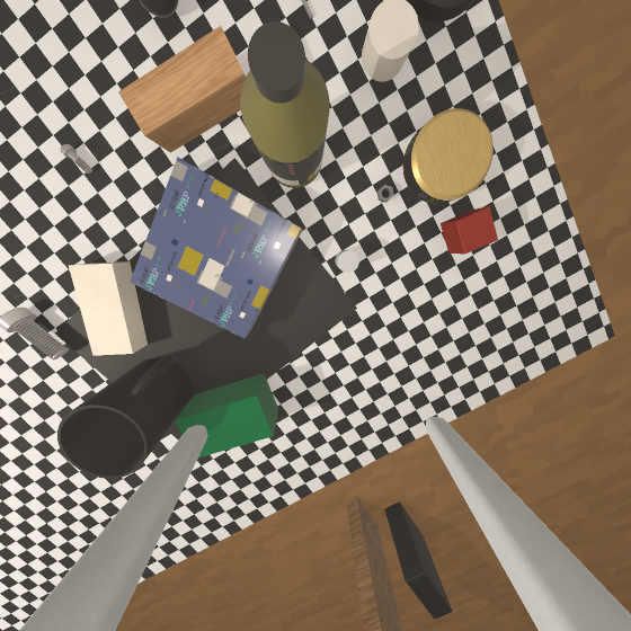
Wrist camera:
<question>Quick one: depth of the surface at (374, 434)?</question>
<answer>~402mm</answer>
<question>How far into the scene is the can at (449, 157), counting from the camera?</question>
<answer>~277mm</answer>
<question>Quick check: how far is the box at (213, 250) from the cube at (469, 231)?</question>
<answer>~277mm</answer>
